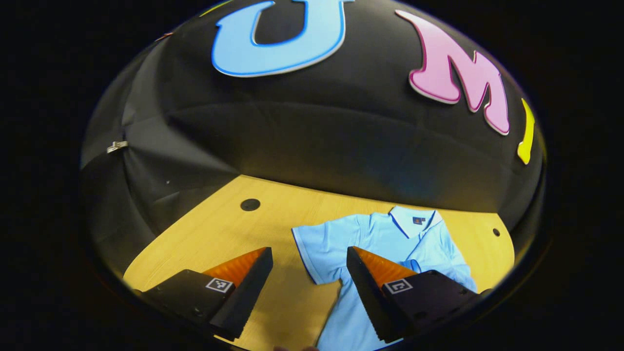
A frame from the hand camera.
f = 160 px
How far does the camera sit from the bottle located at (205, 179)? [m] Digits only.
not in view
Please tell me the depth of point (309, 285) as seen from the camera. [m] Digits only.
0.194
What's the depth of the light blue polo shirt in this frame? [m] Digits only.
0.295
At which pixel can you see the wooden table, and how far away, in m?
(215, 234), 0.254 m
